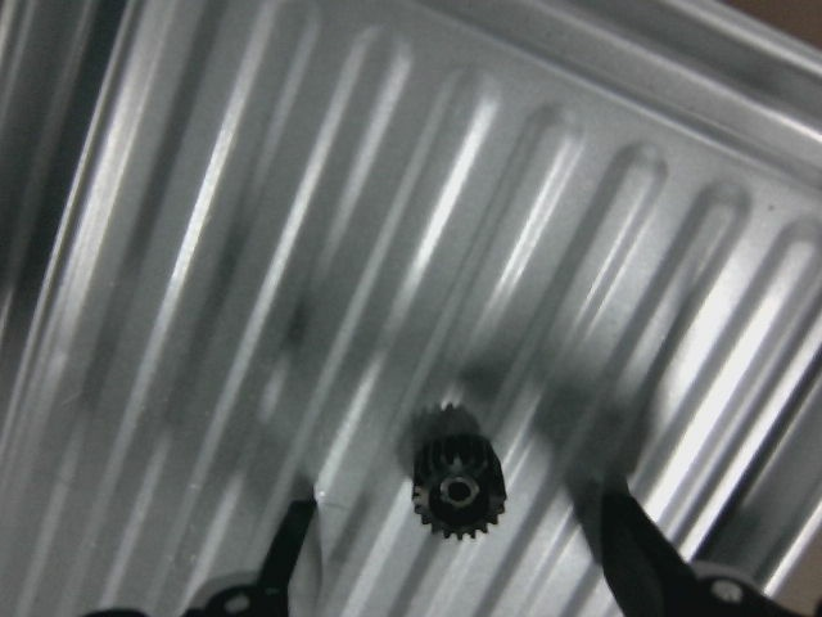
To reach the small black gear, what x, y, z offset in cm should be added to the fingertip position? Axes are the camera's: x right, y down, z forward. Answer: [-0.1, -1.7, -2.5]
